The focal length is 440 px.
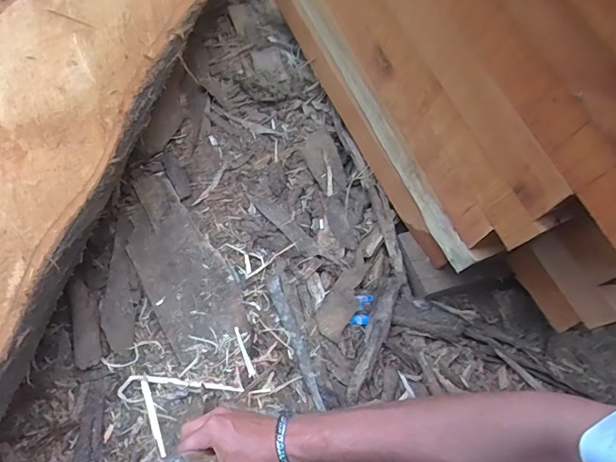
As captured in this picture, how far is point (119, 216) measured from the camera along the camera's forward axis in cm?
82.4

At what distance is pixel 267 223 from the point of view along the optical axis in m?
0.845

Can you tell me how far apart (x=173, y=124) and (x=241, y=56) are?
26.0cm

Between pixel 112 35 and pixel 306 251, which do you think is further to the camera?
pixel 306 251

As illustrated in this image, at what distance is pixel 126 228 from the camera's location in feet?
2.651

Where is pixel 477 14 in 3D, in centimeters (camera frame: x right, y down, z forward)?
(21.0, -27.2, 57.3)

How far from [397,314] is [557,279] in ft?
0.829

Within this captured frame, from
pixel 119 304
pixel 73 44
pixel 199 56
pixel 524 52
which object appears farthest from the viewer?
pixel 199 56

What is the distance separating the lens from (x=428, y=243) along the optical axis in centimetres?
80.0

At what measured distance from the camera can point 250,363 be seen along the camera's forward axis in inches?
28.91

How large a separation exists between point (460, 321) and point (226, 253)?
432 millimetres

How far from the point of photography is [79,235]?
22.37 inches

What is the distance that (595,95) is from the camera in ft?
1.514

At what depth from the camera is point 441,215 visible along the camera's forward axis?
725 millimetres

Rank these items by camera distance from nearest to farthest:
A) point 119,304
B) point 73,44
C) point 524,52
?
point 524,52 → point 73,44 → point 119,304

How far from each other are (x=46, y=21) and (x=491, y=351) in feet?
2.890

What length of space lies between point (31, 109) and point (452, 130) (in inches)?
22.74

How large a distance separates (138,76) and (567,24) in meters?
0.574

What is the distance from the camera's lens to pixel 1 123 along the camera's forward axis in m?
0.516

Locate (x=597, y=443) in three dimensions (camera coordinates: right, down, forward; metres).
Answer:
(0.186, 0.138, 0.303)

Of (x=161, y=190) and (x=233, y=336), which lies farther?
(x=161, y=190)

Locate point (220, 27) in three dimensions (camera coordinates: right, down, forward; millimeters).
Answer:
(-214, -495, 1058)

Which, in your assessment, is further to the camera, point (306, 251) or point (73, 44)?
point (306, 251)
